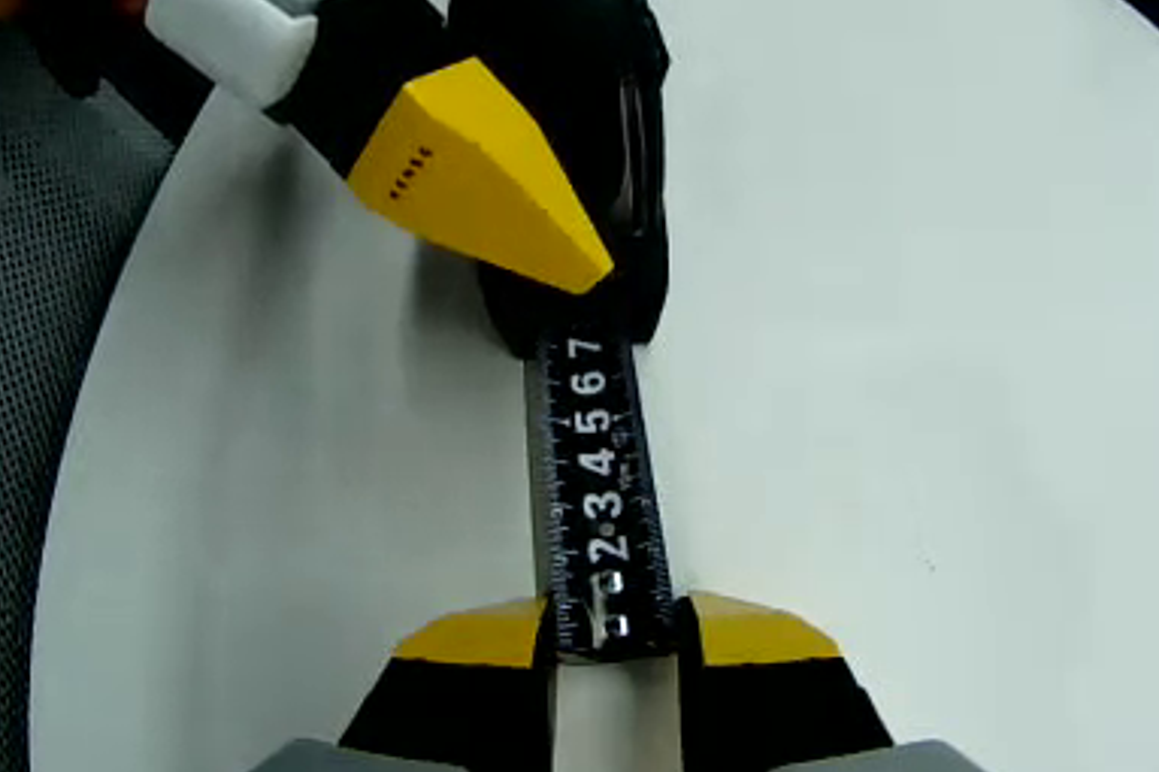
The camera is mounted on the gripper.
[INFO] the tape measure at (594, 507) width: 2.3 cm
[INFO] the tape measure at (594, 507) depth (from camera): 12.5 cm
